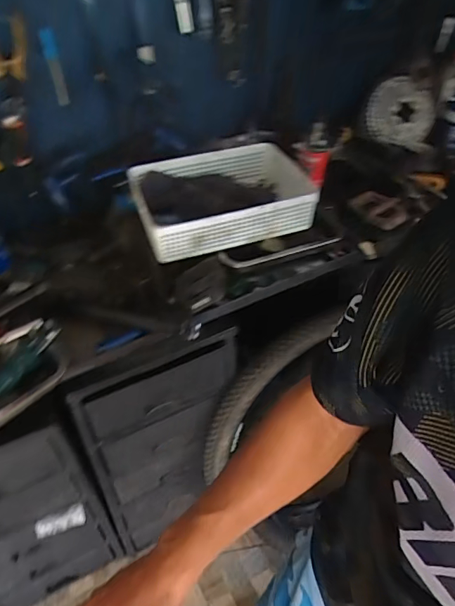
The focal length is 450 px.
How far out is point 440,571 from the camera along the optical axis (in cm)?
24.6

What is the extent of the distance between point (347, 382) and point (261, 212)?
533 mm

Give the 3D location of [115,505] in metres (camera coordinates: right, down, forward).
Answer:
(-0.277, 0.502, 1.069)

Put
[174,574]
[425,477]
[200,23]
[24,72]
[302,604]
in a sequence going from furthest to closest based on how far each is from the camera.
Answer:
[200,23] > [24,72] > [302,604] > [174,574] > [425,477]

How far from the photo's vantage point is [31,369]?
0.633 metres

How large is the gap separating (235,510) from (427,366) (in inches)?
11.20

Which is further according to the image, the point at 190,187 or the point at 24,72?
the point at 190,187

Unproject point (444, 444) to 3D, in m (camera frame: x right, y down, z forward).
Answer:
(0.101, 0.067, 0.215)

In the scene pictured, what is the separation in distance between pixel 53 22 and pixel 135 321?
59.6 cm

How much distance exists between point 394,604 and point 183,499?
1006 mm

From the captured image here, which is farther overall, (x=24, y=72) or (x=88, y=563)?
(x=88, y=563)

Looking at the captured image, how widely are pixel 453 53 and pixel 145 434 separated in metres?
1.232

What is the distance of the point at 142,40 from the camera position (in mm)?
850

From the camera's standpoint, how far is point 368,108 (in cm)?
117.7

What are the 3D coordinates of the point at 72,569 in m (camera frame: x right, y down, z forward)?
(-0.421, 0.724, 1.163)

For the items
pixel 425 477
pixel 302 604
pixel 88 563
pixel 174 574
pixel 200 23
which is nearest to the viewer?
pixel 425 477

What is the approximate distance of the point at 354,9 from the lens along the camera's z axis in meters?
0.984

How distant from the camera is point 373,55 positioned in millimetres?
1142

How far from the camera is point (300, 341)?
972 millimetres

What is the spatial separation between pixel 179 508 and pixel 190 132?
99.6 cm

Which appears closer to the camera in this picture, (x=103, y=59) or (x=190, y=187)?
(x=103, y=59)

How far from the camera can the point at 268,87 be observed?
3.518 ft

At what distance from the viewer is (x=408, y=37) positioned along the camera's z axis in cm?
114.9
